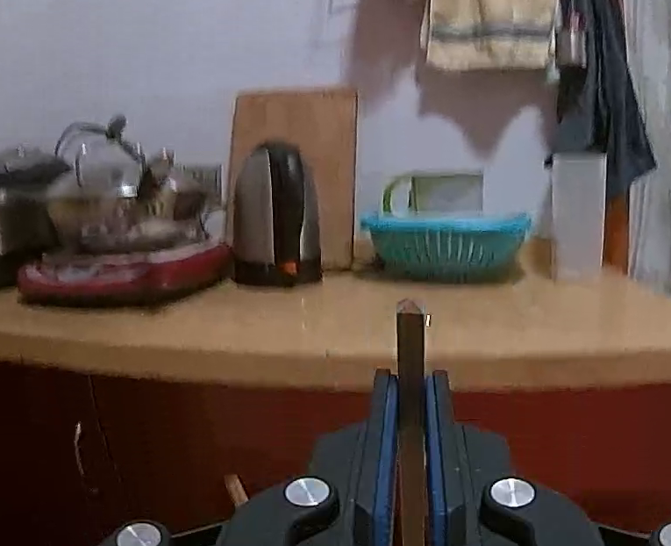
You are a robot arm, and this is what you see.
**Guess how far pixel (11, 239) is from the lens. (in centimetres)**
84.3 cm

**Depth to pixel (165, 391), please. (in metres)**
0.594 m

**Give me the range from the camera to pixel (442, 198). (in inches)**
35.2 in

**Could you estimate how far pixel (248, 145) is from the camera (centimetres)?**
106.9 cm

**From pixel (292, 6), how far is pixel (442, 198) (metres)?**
0.543 m

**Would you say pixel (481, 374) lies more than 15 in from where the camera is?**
yep

